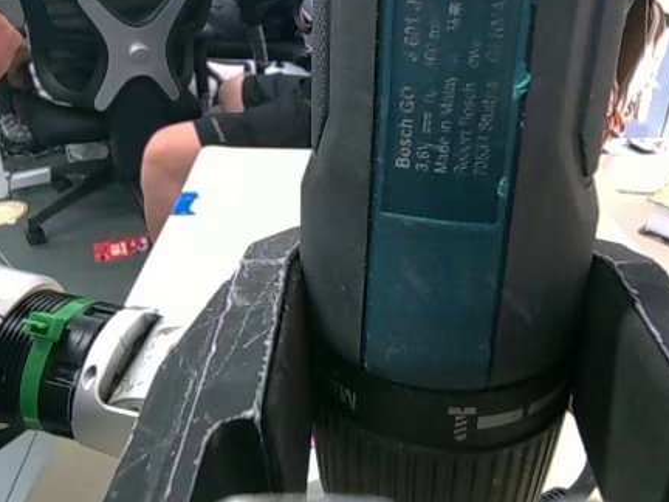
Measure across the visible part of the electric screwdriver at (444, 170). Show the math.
True size ≈ 3.2 cm
Edge pixels: (310, 165), (591, 177)
Apparent size = √((591 - 310)² + (177 - 165)²) = 281 px
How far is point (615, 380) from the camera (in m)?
0.070
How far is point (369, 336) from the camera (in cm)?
7.1
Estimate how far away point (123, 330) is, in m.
0.240
